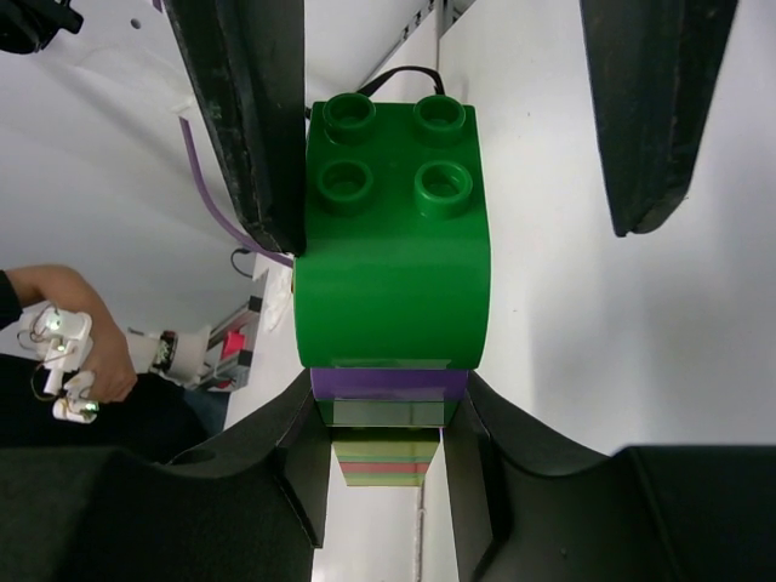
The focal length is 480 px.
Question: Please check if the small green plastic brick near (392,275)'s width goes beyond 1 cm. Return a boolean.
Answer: true

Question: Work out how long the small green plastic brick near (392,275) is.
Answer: 49 mm

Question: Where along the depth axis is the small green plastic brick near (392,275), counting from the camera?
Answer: 76 mm

